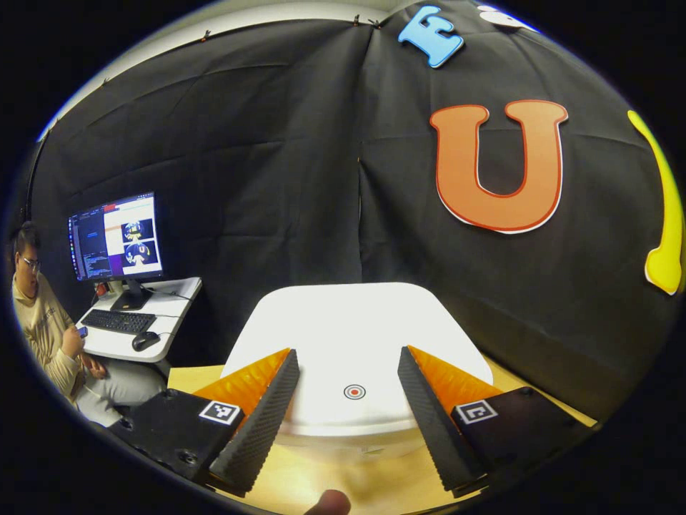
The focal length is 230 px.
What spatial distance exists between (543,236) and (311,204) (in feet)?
2.03

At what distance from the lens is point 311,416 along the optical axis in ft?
0.37

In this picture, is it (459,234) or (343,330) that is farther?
(459,234)

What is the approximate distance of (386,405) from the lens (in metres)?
0.12

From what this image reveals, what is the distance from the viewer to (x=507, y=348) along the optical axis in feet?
1.11

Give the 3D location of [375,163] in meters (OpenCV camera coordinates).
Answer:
(0.090, -0.307, 0.601)

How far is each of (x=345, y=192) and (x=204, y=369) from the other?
2.267 feet

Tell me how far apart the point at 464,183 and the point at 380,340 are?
38.8cm

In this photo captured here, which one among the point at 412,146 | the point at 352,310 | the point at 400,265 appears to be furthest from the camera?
the point at 400,265

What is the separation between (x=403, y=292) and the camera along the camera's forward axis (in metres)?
0.27

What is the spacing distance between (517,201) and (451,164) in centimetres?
17.6

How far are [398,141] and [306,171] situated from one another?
0.29 m

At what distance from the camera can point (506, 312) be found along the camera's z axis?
1.089 ft

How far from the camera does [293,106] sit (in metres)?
0.55

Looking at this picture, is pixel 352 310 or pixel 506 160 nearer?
pixel 352 310

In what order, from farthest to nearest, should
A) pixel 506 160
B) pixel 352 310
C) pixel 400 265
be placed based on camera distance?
pixel 400 265, pixel 506 160, pixel 352 310

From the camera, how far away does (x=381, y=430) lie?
0.344 ft

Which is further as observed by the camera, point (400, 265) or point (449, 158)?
point (400, 265)

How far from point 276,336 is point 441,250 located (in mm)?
410

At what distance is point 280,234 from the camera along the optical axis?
72.3cm

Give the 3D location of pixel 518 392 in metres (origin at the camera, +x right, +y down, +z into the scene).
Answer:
(0.076, 0.067, 0.060)

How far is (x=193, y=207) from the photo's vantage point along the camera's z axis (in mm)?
641

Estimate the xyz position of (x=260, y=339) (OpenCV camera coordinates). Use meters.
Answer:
(-0.077, 0.084, 0.188)
